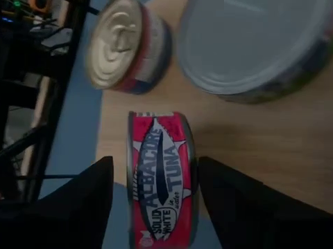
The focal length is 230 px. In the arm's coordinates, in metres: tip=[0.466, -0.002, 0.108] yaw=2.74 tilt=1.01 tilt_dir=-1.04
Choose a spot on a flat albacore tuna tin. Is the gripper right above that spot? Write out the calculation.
Flat albacore tuna tin: pixel (161, 181)
Where the gripper would land: (159, 163)
Error right in the image ≈ 0.008 m
Error up in the image ≈ -0.008 m
Image right, in the arm's axes = (cos(yaw), sin(yaw)) = (cos(2.74), sin(2.74)) = (-0.920, 0.391)
Image up, in the arm's axes = (-sin(yaw), cos(yaw)) = (-0.391, -0.920)
Move = error right · image right + error up · image up = 0.008 · (-0.920, 0.391) + (-0.008) · (-0.391, -0.920) = (-0.004, 0.010) m
New position = tip + move = (0.466, -0.002) + (-0.004, 0.010) = (0.462, 0.008) m
Length of the move = √((-0.004)² + 0.010²) = 0.011 m
Lined up (within 0.02 m)? 0.011 < 0.02, so yes
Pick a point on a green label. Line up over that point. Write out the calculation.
Green label: pixel (258, 47)
Where the gripper would land: (159, 163)
Error right in the image ≈ 0.035 m
Error up in the image ≈ 0.059 m
Image right, in the arm's axes = (cos(yaw), sin(yaw)) = (cos(2.74), sin(2.74)) = (-0.920, 0.391)
Image up, in the arm's axes = (-sin(yaw), cos(yaw)) = (-0.391, -0.920)
Move = error right · image right + error up · image up = 0.035 · (-0.920, 0.391) + 0.059 · (-0.391, -0.920) = (-0.055, -0.041) m
New position = tip + move = (0.466, -0.002) + (-0.055, -0.041) = (0.411, -0.043) m
Length of the move = √((-0.055)² + (-0.041)²) = 0.069 m
Lined up before moving (within 0.02 m)? 0.069 ≥ 0.02, so no
